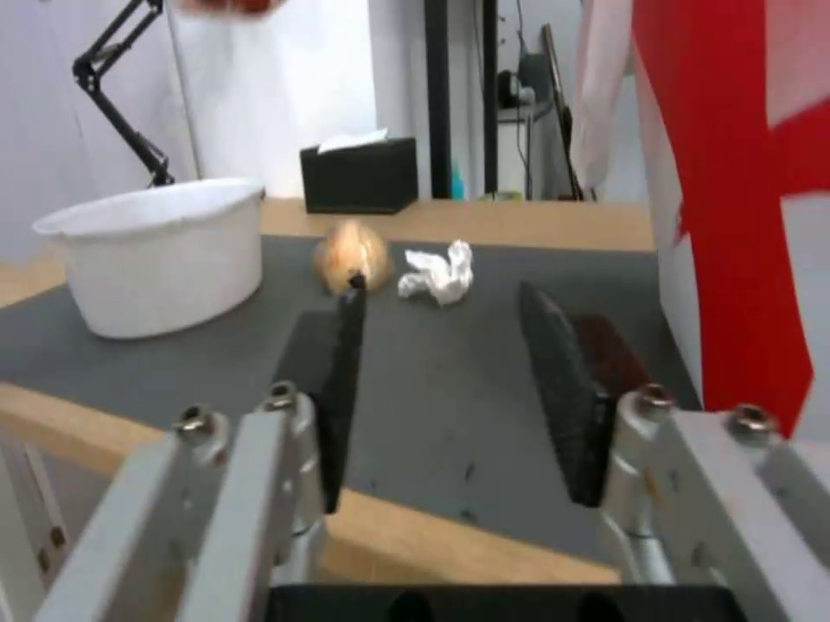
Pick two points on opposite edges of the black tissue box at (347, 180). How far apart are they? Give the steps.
Real size ≈ 24.1 cm
Endpoints: (303, 184), (417, 174)
Apparent size = √((417 - 303)² + (184 - 174)²) = 114 px
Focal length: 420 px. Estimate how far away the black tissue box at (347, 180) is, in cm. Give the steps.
Distance from the camera = focal length · real size / apparent size = 420 · 24.1 / 114 = 88.8 cm
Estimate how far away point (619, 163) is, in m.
2.608
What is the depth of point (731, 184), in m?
0.169
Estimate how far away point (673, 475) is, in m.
0.070
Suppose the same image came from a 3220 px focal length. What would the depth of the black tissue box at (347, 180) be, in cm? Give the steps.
Distance from the camera = focal length · real size / apparent size = 3220 · 24.1 / 114 = 680.7 cm
